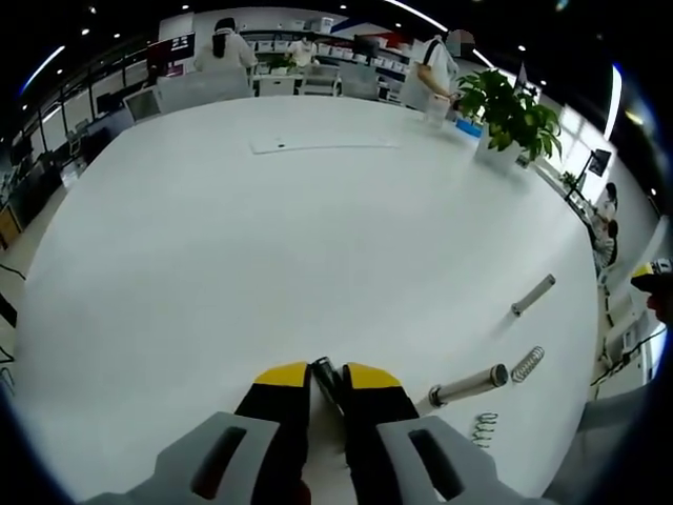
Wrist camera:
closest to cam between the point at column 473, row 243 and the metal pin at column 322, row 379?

metal pin at column 322, row 379

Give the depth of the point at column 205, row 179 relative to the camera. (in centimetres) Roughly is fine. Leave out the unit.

24

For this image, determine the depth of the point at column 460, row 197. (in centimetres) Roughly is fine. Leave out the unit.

30

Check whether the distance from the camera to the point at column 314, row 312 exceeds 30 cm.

no

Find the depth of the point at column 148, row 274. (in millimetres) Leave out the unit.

141

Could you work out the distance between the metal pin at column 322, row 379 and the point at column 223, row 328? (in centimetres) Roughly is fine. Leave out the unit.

7

